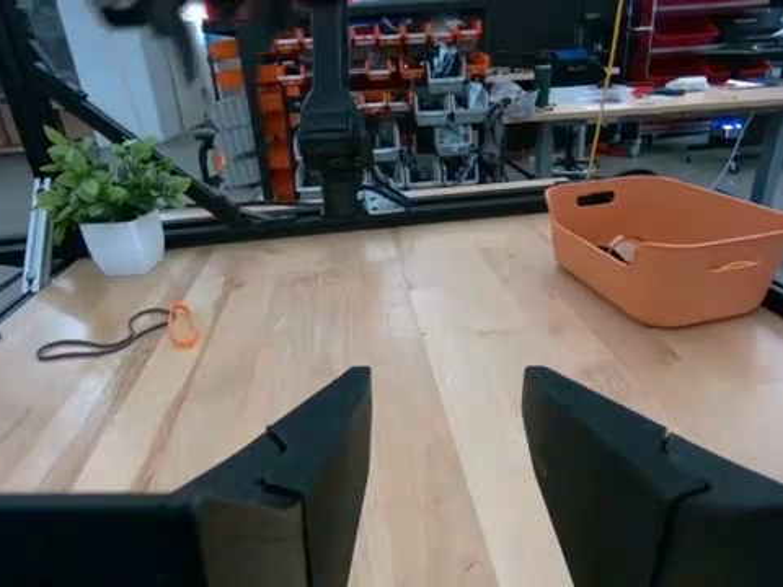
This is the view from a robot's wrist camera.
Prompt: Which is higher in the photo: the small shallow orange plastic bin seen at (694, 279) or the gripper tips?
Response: the small shallow orange plastic bin seen at (694, 279)

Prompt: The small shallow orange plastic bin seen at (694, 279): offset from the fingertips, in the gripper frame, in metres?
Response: right 0.219; down 0.074; forward 0.288

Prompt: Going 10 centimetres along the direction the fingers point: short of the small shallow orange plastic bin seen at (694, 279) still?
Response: yes

